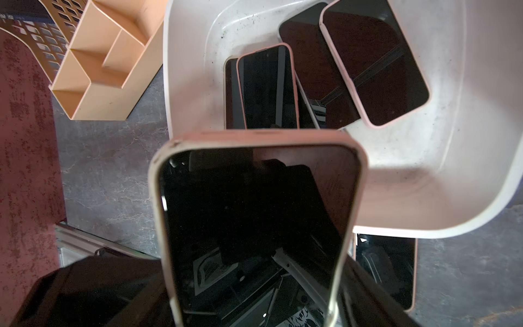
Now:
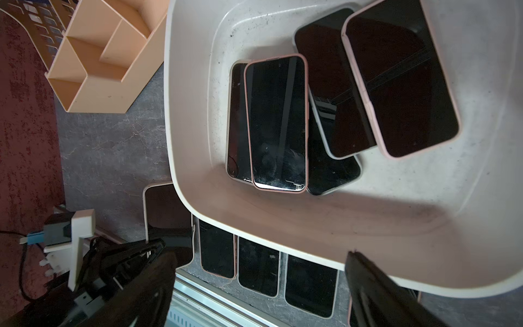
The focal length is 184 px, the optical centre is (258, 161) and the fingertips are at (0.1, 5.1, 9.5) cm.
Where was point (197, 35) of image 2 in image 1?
[191, 36]
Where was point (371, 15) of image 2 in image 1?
[343, 8]
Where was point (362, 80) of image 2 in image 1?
[341, 61]
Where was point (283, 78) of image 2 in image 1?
[273, 67]
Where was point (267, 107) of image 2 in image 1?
[259, 94]
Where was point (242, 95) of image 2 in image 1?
[235, 87]
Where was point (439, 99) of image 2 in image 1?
[411, 75]
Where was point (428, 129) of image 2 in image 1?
[404, 103]
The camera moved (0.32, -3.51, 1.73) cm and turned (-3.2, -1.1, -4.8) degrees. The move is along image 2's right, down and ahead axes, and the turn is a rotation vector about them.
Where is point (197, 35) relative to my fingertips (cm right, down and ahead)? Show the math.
Same point in image 1: (191, 36)
Lens distortion: small, but non-square pixels can throw off triangulation
Depth by eye ~ 24.3 cm
Right of the camera ~ -8.1 cm
Down from the camera ~ -15.6 cm
Offset = (right, down, depth) - fingertips = (-8.1, -15.6, 24.3) - (0.1, 5.1, 9.5) = (-8.2, -20.7, 14.8) cm
Is that point where the fingertips would close? no
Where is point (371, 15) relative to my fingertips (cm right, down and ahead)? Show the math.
Same point in image 1: (343, 8)
Lens distortion: small, but non-square pixels can throw off triangulation
Depth by eye ~ 19.2 cm
Right of the camera ~ 11.9 cm
Down from the camera ~ -14.3 cm
Offset = (right, down, depth) - fingertips = (11.9, -14.3, 19.2) - (0.1, 5.1, 9.5) = (11.8, -19.4, 9.7) cm
Is that point where the fingertips would close? no
